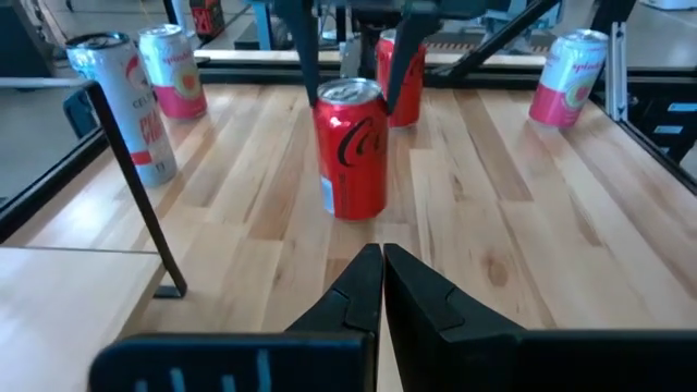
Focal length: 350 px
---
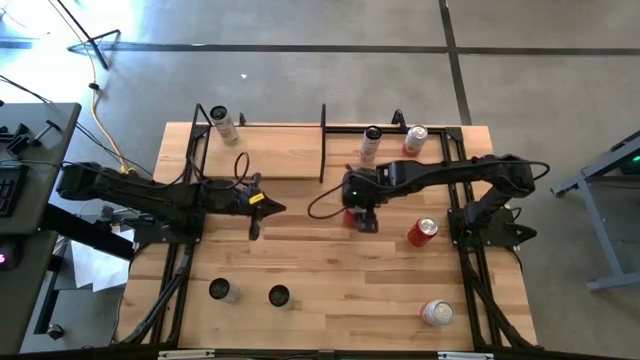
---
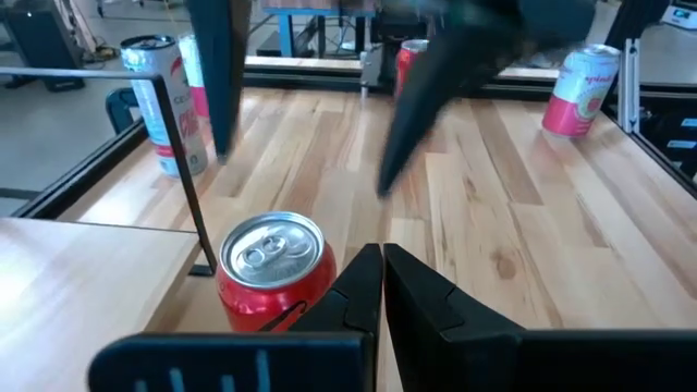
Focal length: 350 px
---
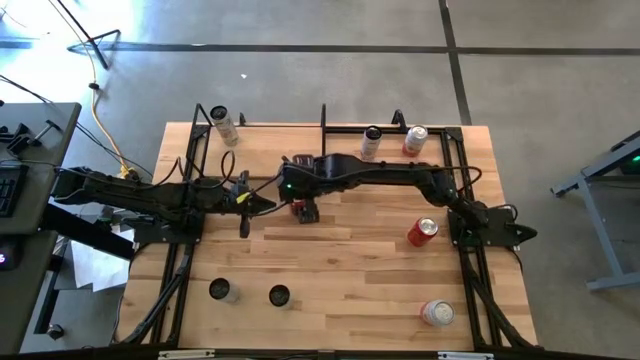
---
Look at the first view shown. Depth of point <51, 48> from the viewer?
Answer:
Maybe 304.5 cm.
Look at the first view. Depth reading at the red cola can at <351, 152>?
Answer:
29.1 cm.
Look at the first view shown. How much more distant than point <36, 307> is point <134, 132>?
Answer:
Roughly 13.0 cm farther from the camera.
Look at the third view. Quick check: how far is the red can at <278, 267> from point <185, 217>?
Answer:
I'd say 25.5 cm.
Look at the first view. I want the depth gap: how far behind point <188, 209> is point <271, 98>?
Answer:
About 21.4 cm.
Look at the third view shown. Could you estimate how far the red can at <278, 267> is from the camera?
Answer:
It's roughly 17.6 cm from the lens.
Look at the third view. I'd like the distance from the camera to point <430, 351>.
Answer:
That's 6.3 cm.
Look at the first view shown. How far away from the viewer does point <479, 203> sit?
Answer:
Close to 38.7 cm.
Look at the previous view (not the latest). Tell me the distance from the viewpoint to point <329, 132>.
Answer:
I'd estimate 53.9 cm.
